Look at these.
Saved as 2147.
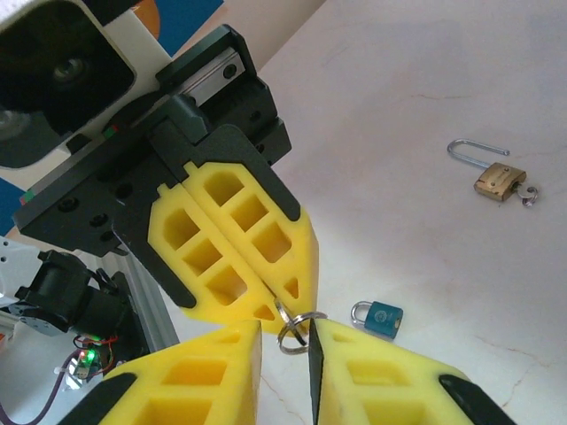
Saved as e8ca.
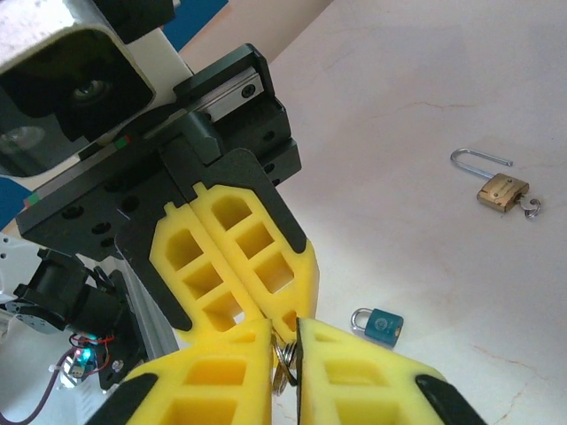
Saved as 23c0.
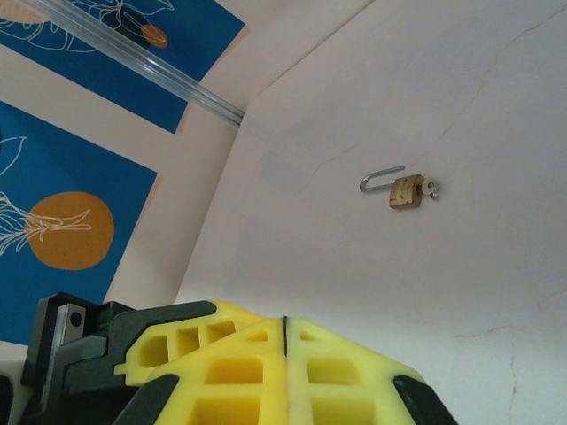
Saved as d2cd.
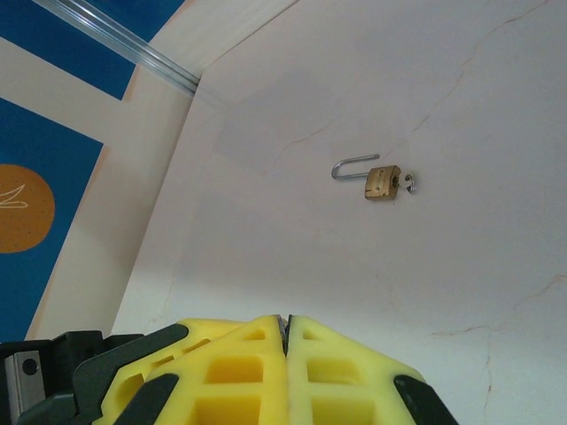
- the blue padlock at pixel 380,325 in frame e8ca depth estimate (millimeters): 281
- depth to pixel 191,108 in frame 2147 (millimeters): 119
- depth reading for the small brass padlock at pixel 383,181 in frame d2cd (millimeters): 301
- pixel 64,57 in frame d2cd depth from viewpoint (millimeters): 701
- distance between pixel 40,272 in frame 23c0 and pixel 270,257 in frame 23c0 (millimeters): 486
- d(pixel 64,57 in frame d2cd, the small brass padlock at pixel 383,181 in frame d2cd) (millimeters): 724
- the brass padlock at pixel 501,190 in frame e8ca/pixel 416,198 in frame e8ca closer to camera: brass padlock at pixel 501,190 in frame e8ca
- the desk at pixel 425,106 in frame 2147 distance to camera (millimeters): 399
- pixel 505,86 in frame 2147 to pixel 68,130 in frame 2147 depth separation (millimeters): 258
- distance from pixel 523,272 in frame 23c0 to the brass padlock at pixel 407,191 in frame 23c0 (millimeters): 114
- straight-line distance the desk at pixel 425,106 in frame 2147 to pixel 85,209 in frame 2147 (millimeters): 384
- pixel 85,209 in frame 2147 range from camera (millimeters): 120
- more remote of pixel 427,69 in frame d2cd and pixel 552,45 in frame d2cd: pixel 427,69 in frame d2cd
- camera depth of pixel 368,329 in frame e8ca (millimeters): 284
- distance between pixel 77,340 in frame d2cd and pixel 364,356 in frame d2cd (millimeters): 131
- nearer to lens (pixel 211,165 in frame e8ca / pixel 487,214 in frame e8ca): pixel 211,165 in frame e8ca
